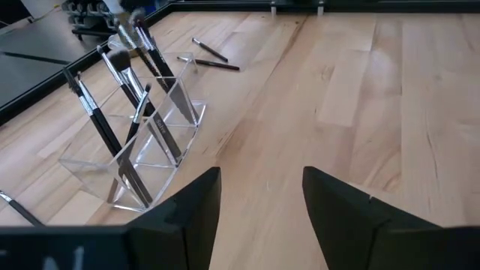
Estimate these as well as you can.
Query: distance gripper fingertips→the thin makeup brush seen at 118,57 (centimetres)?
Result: Around 24.0 cm.
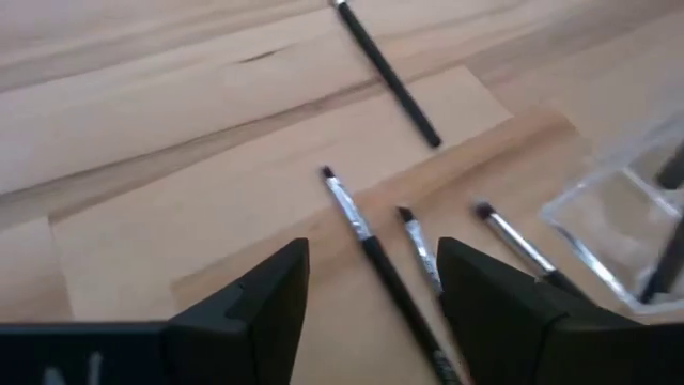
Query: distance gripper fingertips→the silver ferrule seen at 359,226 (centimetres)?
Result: Around 3.2 cm.
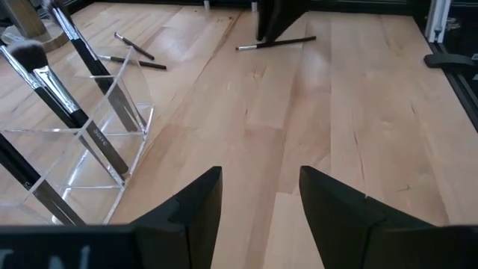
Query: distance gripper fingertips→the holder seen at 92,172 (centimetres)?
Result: Around 20.7 cm.
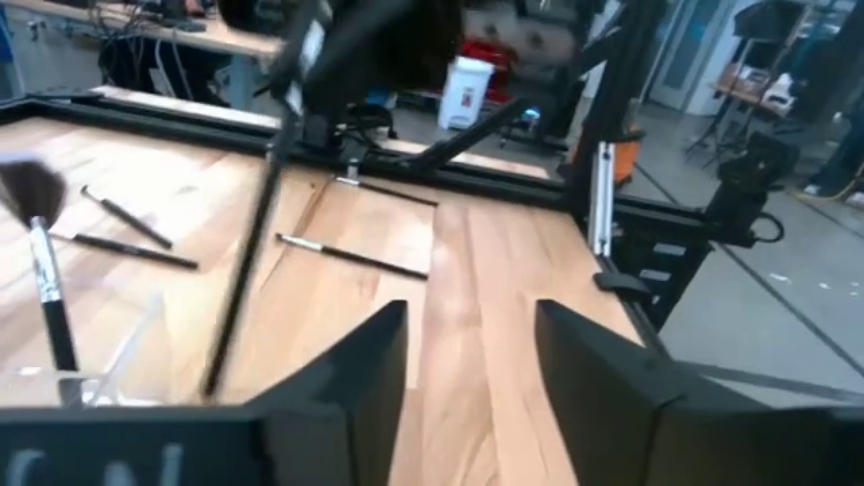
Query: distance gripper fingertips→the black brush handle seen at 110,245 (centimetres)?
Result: Around 37.4 cm.
